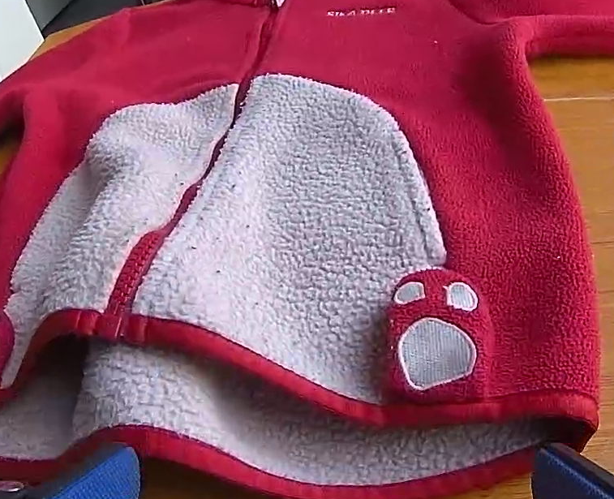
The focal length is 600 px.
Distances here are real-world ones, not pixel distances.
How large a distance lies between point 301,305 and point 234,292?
2.5cm

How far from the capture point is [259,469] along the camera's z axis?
171mm

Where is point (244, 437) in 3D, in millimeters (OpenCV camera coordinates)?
(-19, 57, 178)

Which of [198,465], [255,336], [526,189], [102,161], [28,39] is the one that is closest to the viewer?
[198,465]

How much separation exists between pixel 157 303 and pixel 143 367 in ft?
0.07

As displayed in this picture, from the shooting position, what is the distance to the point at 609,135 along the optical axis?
288 millimetres

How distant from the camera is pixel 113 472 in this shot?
0.11m

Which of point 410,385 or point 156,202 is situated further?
point 156,202

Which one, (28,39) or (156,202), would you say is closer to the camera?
(156,202)

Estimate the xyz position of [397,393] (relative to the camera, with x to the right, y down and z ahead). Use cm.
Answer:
(2.8, 4.4, 18.3)

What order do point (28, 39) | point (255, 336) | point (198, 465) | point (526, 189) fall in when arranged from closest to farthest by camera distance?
point (198, 465) < point (255, 336) < point (526, 189) < point (28, 39)

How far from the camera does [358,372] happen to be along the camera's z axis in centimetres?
19.4

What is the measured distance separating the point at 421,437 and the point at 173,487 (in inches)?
3.72

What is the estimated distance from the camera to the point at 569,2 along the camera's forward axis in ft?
1.13

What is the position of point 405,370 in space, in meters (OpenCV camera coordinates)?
(0.031, 0.038, 0.185)

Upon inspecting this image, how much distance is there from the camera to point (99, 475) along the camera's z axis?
0.11 meters

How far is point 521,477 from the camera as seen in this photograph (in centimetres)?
17.3

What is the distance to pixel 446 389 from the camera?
17.8 centimetres

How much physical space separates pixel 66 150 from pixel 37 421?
0.588 ft

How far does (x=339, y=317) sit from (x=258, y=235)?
0.05 metres

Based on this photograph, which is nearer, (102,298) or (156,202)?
(102,298)

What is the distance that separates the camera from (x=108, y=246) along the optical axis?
0.23 m

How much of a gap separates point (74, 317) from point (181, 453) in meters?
0.07
